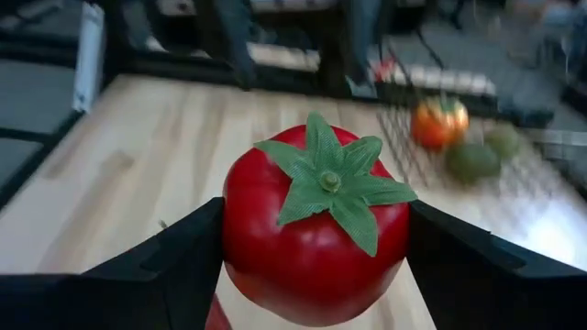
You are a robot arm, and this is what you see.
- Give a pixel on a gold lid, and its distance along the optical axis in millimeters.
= not in the image
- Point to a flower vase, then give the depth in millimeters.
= not in this picture
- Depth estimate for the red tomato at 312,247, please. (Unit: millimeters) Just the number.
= 79
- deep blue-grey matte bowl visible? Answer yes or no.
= no
